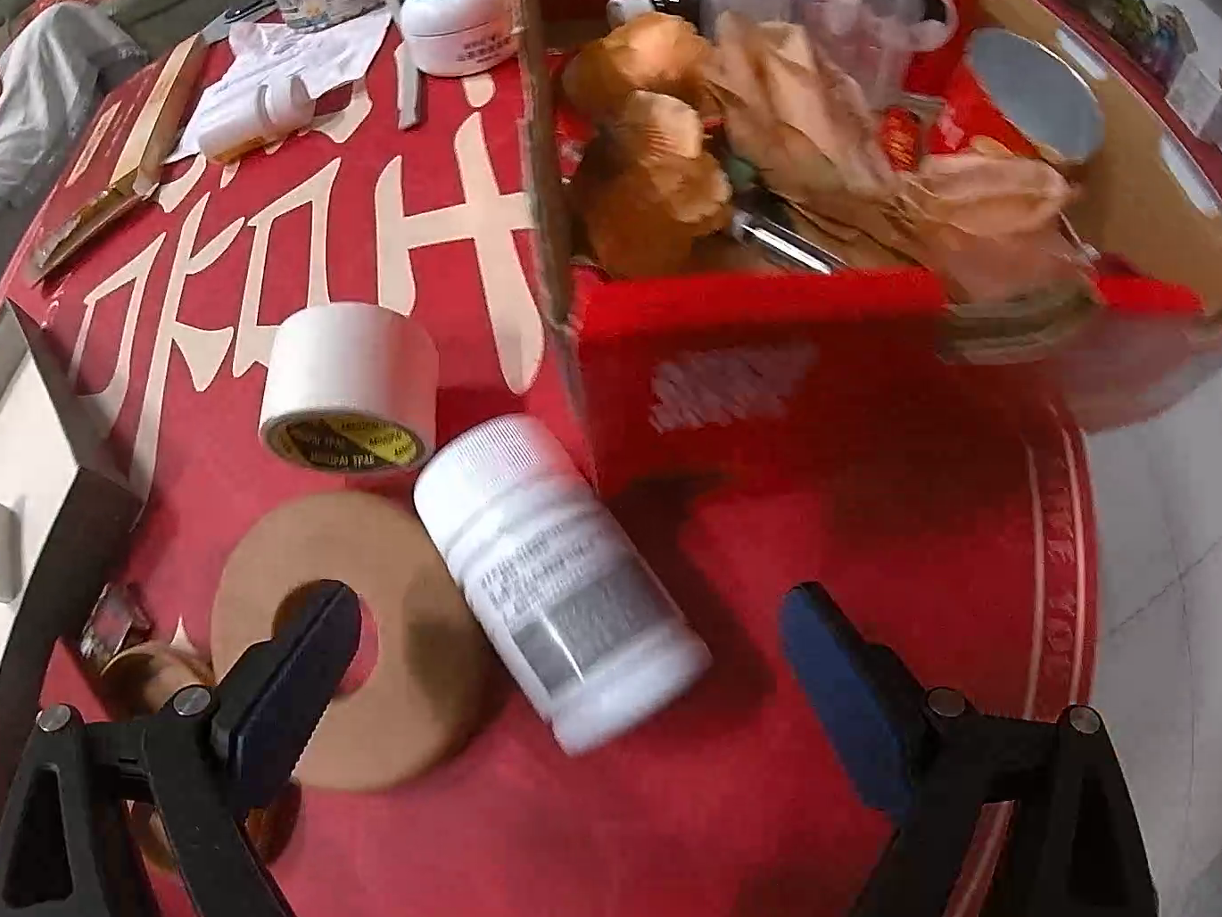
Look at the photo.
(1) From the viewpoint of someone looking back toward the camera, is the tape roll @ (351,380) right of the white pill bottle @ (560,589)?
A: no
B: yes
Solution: B
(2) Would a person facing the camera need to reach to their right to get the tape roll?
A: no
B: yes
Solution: B
